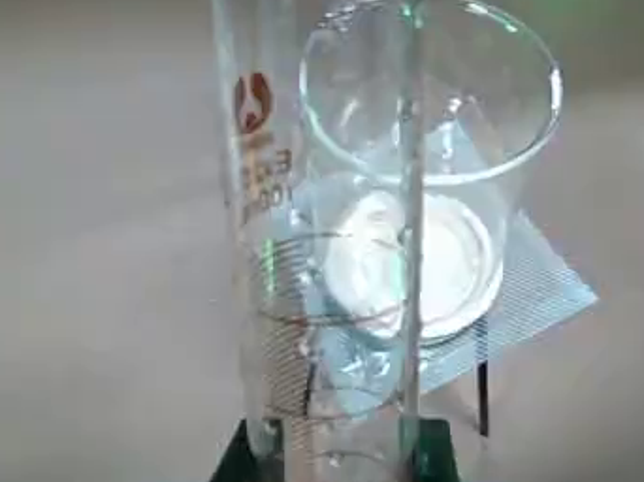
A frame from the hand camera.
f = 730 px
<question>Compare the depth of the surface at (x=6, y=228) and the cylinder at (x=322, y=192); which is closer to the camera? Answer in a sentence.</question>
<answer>For the surface at (x=6, y=228) versus the cylinder at (x=322, y=192), closer to the camera is the cylinder at (x=322, y=192).</answer>
